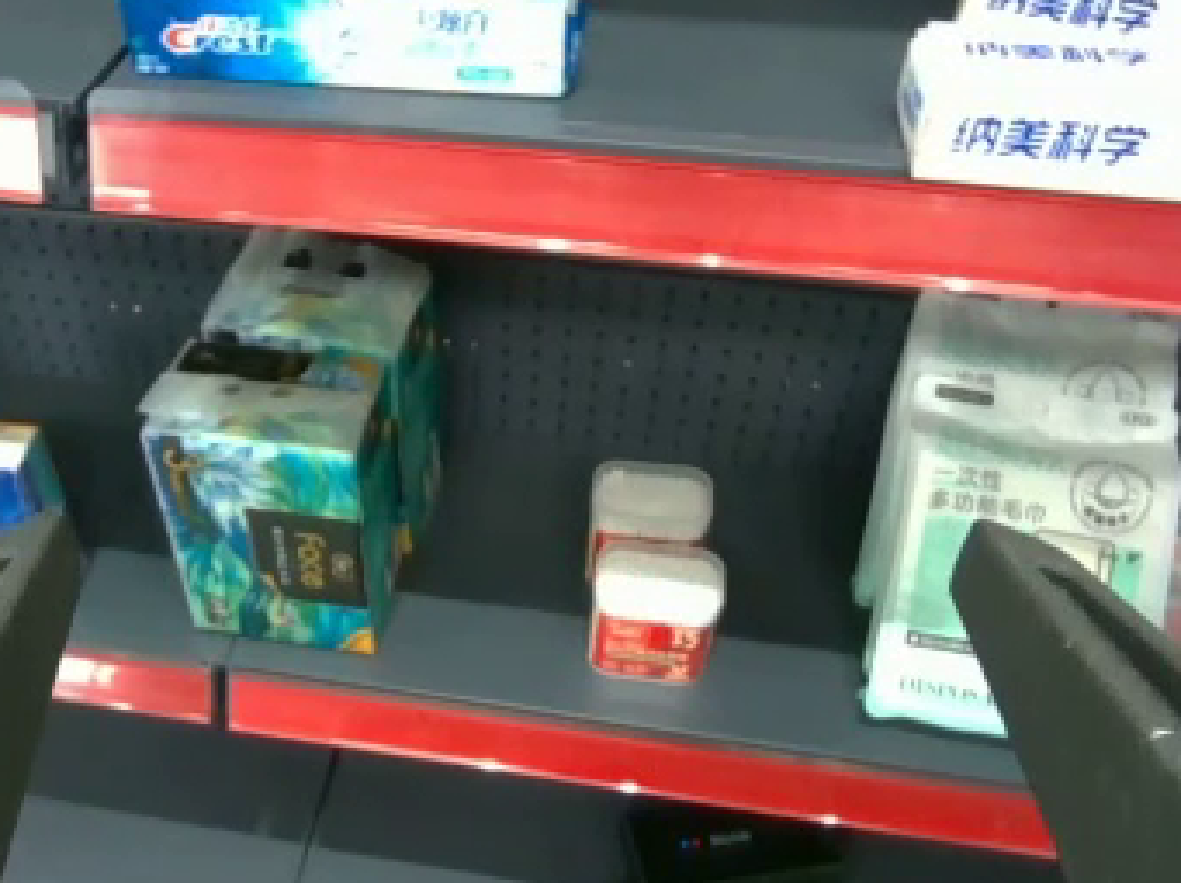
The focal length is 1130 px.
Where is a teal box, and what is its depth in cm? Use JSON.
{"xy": [268, 427], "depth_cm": 63.6}
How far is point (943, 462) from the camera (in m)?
0.712
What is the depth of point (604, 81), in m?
0.488
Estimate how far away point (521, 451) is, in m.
0.884
